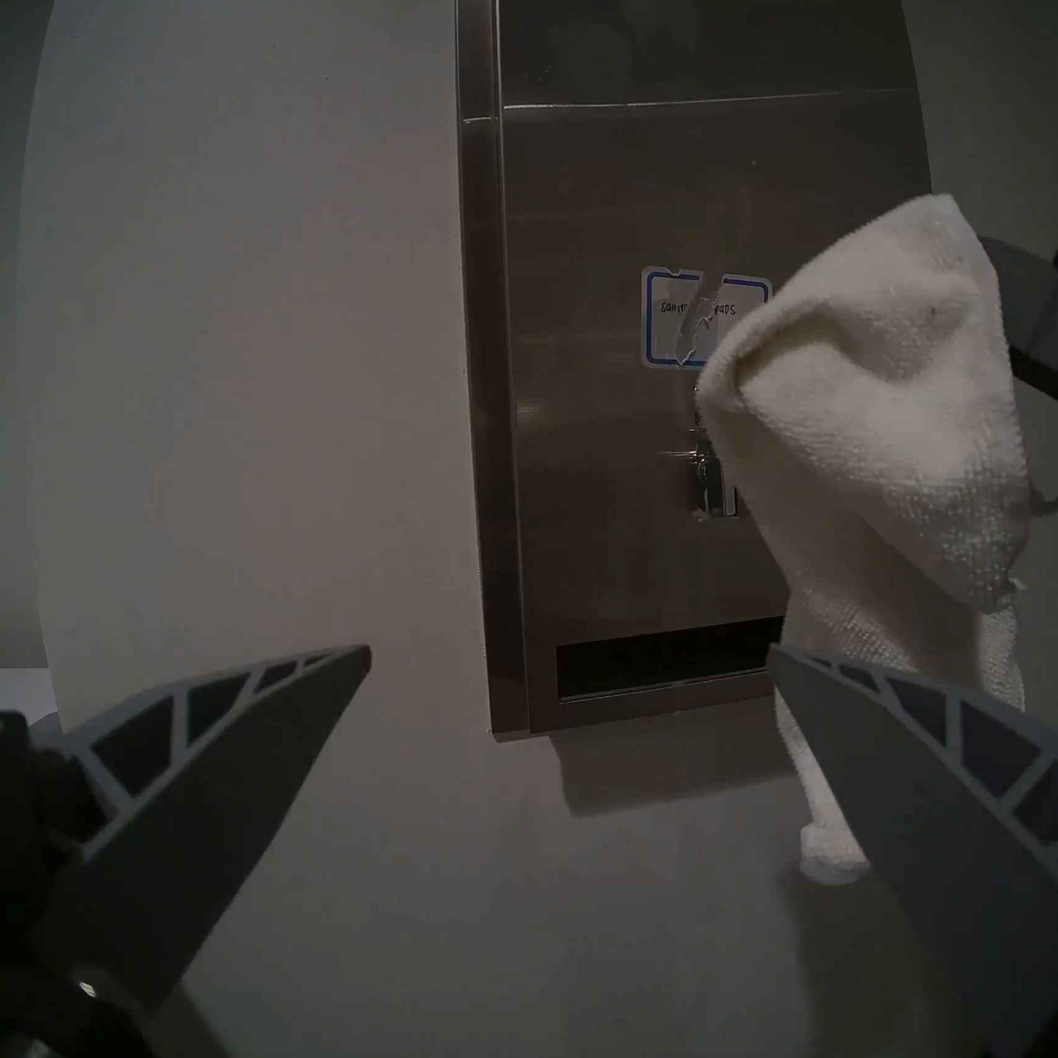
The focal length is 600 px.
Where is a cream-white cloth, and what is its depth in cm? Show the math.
Pixel: (861, 410)
Edge pixels: (738, 488), (1021, 444)
Apparent size = sqrt((1021 - 738)^2 + (488 - 444)^2) = 286 px
Physical size ≈ 7.5 cm
Depth = focal length * physical size / apparent size = 600 * 7.5 / 286 = 15.7 cm
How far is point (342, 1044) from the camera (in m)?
0.382
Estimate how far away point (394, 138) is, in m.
0.350
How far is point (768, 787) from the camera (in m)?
0.425
